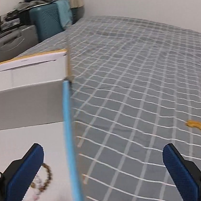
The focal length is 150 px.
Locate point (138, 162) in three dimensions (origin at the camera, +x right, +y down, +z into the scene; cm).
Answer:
(7.7, 12.7, 27.6)

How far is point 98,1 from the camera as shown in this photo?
1062mm

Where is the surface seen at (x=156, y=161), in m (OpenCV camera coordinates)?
(0.116, 0.126, 0.273)

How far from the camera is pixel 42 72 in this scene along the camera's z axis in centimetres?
48.8

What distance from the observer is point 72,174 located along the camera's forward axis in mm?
152

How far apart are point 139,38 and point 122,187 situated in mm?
831

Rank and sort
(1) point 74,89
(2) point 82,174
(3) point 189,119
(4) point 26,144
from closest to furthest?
(2) point 82,174
(4) point 26,144
(3) point 189,119
(1) point 74,89

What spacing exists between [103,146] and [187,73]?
500 mm

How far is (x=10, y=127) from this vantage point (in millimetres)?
334

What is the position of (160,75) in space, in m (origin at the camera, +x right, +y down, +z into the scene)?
(0.232, -0.098, 0.535)

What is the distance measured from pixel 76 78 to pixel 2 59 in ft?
1.811

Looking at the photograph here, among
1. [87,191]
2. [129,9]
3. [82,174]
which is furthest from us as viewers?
[129,9]

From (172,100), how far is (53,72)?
40.5 cm

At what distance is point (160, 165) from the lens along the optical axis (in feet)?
0.869

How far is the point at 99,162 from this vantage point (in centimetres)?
27.7

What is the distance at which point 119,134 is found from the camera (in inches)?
12.85

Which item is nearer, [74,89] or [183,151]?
[183,151]

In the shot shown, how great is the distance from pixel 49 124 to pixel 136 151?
0.708ft

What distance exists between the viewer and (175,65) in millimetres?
605

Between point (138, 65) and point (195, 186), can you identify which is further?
point (138, 65)

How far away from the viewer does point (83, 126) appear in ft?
1.128

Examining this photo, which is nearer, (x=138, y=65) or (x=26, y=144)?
(x=26, y=144)

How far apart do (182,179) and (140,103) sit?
1.124 ft
